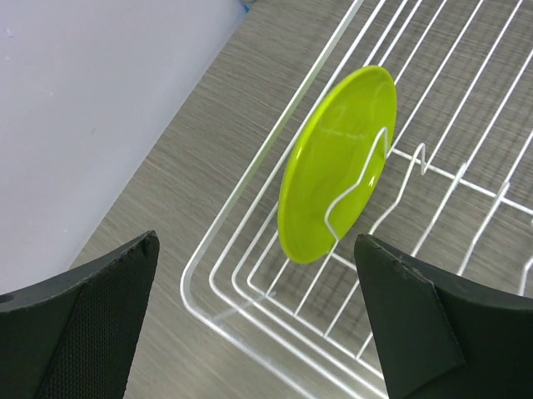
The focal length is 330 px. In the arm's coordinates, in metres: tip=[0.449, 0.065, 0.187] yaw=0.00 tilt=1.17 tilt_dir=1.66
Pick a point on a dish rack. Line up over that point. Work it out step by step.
Dish rack: pixel (450, 203)
Going straight down, the gripper lands at: (287, 260)
Offset right in the image ≈ 0.136 m
Offset up in the image ≈ 0.054 m
Image right, in the arm's axes = (cos(yaw), sin(yaw)) = (cos(0.00), sin(0.00)) = (1.000, 0.000)
Image up, in the arm's axes = (-sin(yaw), cos(yaw)) = (0.000, 1.000)
Move = offset right * image right + offset up * image up = 0.136 * (1.000, 0.000) + 0.054 * (0.000, 1.000) = (0.136, 0.054) m
Target = tip + move = (0.449, 0.065) + (0.136, 0.054) = (0.585, 0.119) m
Length of the move = sqrt(0.136^2 + 0.054^2) = 0.146 m
Lined up before the move (within 0.02 m)? 0.146 >= 0.02, so no
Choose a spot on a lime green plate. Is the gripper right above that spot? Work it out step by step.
Lime green plate: pixel (331, 149)
Going straight down, the gripper lands at: (287, 260)
Offset right in the image ≈ 0.035 m
Offset up in the image ≈ 0.067 m
Image right, in the arm's axes = (cos(yaw), sin(yaw)) = (cos(0.00), sin(0.00)) = (1.000, 0.000)
Image up, in the arm's axes = (-sin(yaw), cos(yaw)) = (0.000, 1.000)
Move = offset right * image right + offset up * image up = 0.035 * (1.000, 0.000) + 0.067 * (0.000, 1.000) = (0.035, 0.067) m
Target = tip + move = (0.449, 0.065) + (0.035, 0.067) = (0.484, 0.132) m
Length of the move = sqrt(0.035^2 + 0.067^2) = 0.076 m
Lined up (within 0.02 m)? 0.076 >= 0.02, so no
